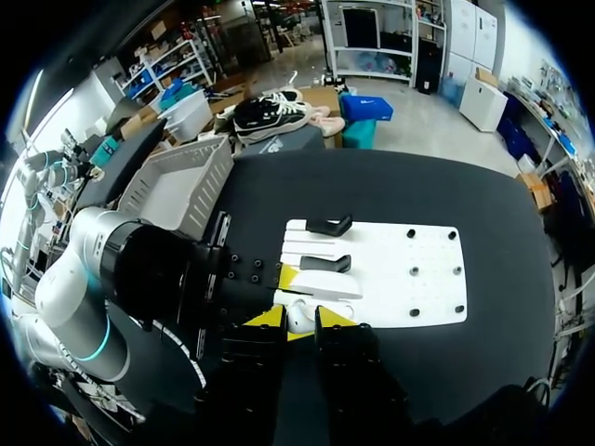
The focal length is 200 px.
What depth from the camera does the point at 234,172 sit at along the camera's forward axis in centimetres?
42.6

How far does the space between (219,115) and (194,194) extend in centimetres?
56.7

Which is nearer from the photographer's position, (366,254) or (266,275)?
(266,275)

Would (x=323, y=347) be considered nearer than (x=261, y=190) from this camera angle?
Yes

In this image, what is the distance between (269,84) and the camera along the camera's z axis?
7.943ft

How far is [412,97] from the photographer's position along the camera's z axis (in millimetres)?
1801

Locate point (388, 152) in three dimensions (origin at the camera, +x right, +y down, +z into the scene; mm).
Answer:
(189, -176, 373)

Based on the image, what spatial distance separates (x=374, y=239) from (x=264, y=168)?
27.5cm

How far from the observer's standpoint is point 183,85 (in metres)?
1.555

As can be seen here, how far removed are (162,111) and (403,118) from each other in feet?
9.327

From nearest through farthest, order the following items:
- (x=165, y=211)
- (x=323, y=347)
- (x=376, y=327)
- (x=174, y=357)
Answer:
1. (x=323, y=347)
2. (x=376, y=327)
3. (x=174, y=357)
4. (x=165, y=211)

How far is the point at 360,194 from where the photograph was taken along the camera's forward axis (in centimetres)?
33.4

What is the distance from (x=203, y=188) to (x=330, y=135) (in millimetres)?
636

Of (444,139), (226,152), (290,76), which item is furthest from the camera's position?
(290,76)

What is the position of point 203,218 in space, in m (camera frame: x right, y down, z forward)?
(-0.195, -0.029, 0.354)

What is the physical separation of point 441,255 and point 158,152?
157.6 cm

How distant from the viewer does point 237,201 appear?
0.380 m

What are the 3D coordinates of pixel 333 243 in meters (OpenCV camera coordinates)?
(0.048, 0.016, 0.294)

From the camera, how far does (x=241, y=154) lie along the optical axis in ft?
2.096

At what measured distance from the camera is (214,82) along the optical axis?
2341 mm

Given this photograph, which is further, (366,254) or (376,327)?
(366,254)

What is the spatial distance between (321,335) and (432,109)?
2.718m

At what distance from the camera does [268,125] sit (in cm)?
60.4
